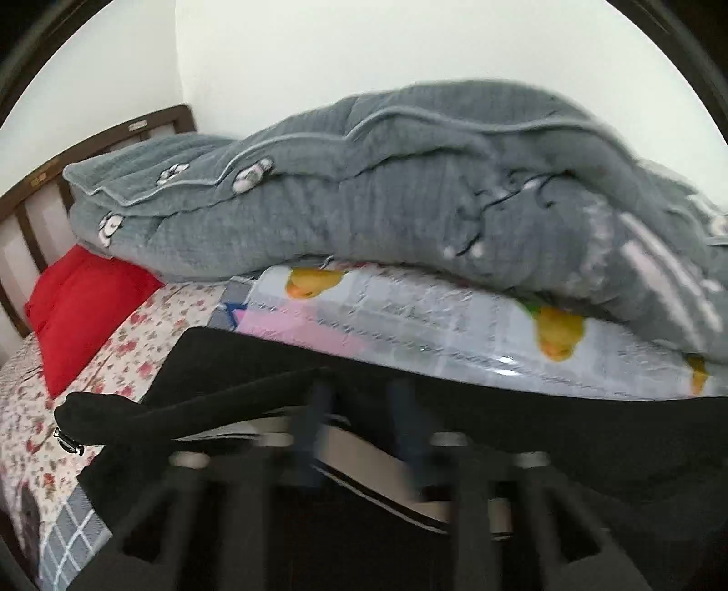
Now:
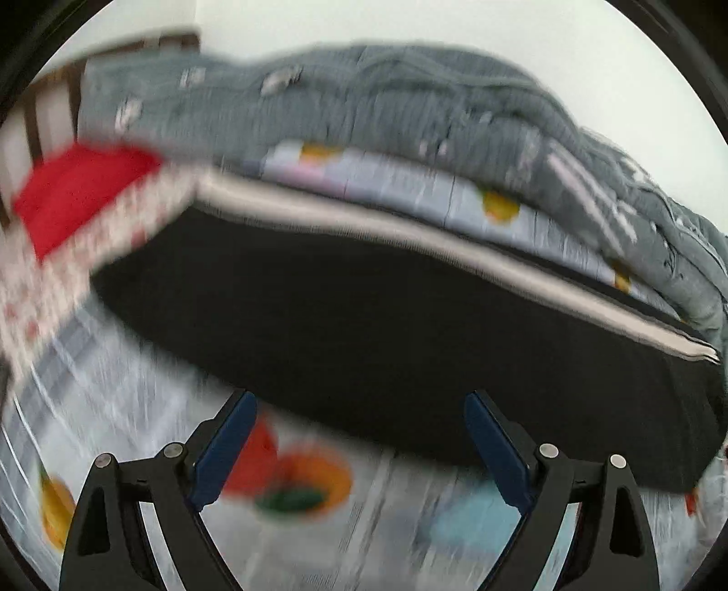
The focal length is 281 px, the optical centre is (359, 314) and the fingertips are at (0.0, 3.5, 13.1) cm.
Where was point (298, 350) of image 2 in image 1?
out of view
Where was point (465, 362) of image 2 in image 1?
out of view
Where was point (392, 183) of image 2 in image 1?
[410, 319]
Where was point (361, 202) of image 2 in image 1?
[365, 359]
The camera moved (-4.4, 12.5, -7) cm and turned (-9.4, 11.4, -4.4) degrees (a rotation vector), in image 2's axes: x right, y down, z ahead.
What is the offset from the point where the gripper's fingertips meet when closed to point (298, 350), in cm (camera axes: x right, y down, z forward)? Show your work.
Match in image 1: out of view, so can't triangulate
Depth by eye: about 16.5 cm
Right of the camera = (x - centre x) * depth / focal length = (298 - 359) * 16.5 / 281 = -3.6 cm
Down from the camera = (y - centre y) * depth / focal length = (350 - 314) * 16.5 / 281 = 2.1 cm
From the fingertips = (right, down, depth) - fingertips = (-3.6, 2.1, 16.5) - (0.0, 3.5, 13.1) = (-3.6, -1.4, 3.4) cm
Between the fingers? no
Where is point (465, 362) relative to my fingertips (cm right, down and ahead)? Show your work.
Match in image 1: out of view, so can't triangulate
Depth by eye: about 17.3 cm
Right of the camera: about 6.9 cm
Down from the camera: about 3.1 cm
From the fingertips = (right, down, depth) - fingertips = (6.9, 3.1, 17.3) - (0.0, 3.5, 13.1) = (6.9, -0.4, 4.2) cm
Between the fingers? no
